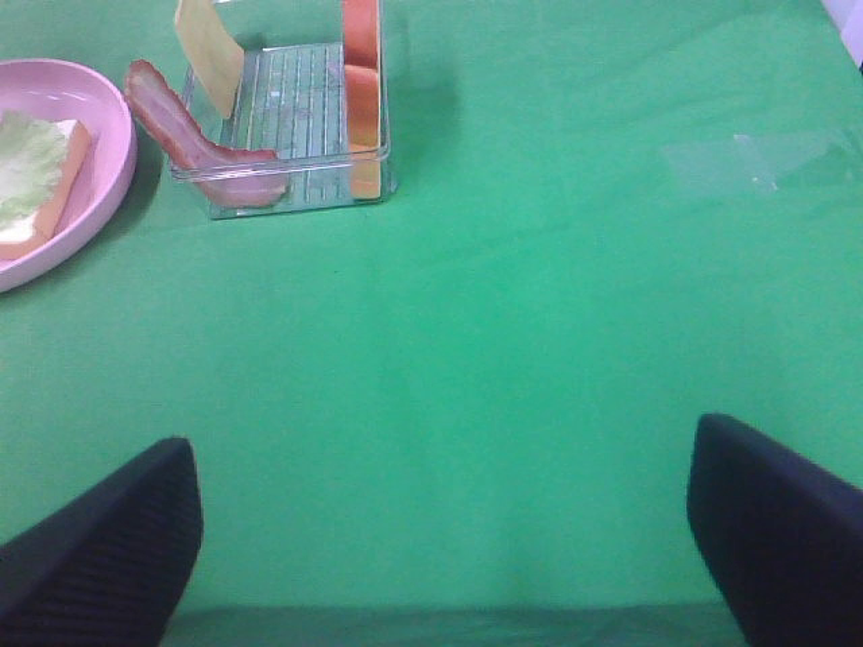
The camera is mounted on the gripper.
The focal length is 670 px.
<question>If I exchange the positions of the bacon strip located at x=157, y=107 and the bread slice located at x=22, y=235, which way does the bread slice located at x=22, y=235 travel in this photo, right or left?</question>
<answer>right</answer>
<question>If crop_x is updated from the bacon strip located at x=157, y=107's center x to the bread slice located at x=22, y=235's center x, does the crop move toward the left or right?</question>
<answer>left</answer>
